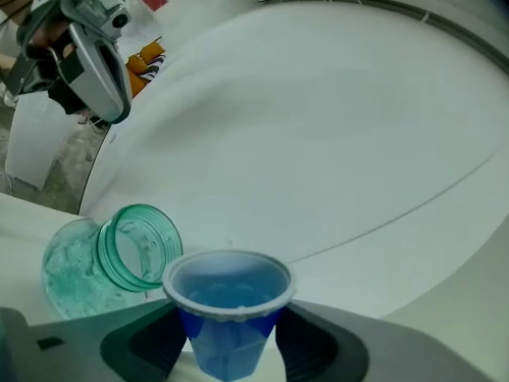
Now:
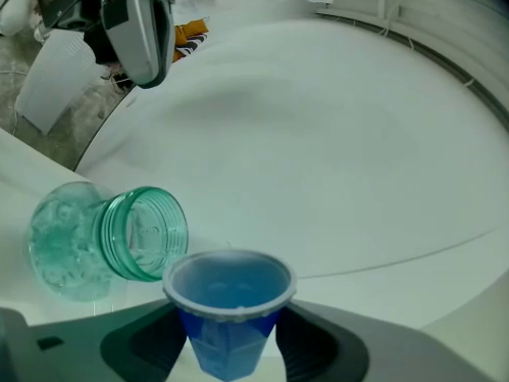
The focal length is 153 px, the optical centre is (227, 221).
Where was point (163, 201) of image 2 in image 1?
[150, 215]
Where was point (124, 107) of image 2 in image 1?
[108, 144]
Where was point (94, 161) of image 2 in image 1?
[93, 202]
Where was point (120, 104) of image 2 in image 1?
[104, 143]
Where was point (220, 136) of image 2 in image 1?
[199, 145]
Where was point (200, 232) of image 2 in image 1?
[201, 239]
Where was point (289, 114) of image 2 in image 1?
[257, 105]
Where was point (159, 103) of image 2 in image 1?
[138, 131]
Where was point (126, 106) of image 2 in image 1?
[110, 143]
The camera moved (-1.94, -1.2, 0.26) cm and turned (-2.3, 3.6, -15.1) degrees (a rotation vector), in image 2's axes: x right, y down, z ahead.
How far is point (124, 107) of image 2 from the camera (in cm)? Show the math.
In image 1: (108, 144)
Lens distortion: too large to triangulate
Depth by eye ≈ 77.2 cm
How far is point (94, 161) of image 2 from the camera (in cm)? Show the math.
In image 1: (93, 202)
Lens distortion: too large to triangulate
Depth by eye ≈ 55.5 cm
